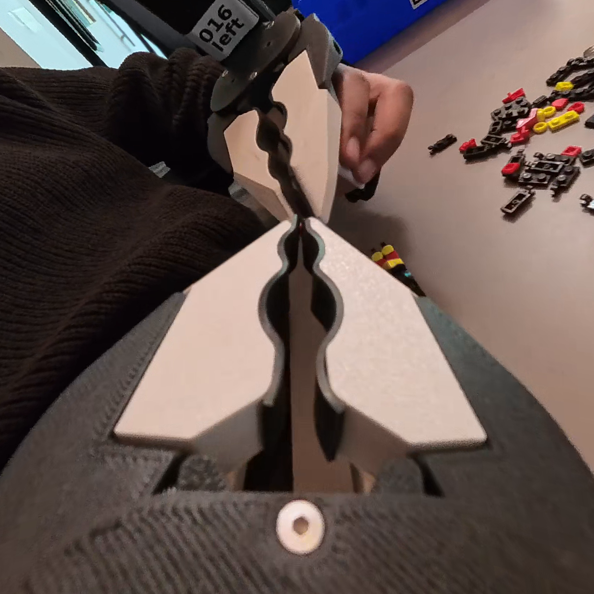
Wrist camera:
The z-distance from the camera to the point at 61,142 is 13.0 in.
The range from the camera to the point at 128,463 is 2.5 in.
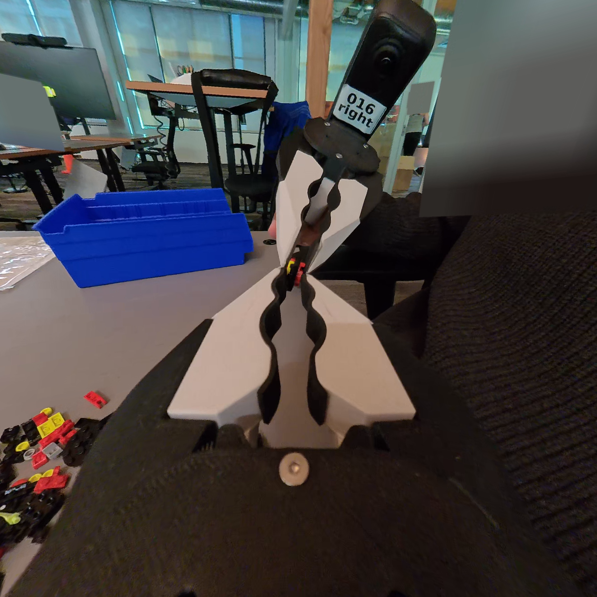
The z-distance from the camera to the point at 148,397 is 2.7 in.
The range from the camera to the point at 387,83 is 7.3 in.
